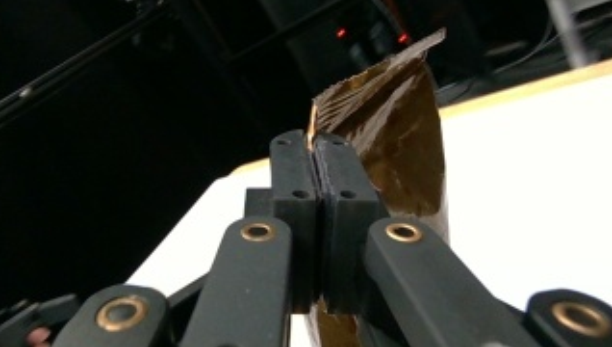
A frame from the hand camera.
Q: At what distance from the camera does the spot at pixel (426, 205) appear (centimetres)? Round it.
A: 15 centimetres from the camera.
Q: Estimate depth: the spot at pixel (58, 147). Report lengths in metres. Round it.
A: 1.27 metres from the camera.
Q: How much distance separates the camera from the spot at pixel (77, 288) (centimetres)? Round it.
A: About 126 centimetres from the camera.
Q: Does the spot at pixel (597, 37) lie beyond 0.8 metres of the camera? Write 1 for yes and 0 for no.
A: 1
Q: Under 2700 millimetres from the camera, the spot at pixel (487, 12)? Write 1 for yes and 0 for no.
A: 1
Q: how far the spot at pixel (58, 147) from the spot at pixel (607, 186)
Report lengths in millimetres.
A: Looks like 1387 millimetres.
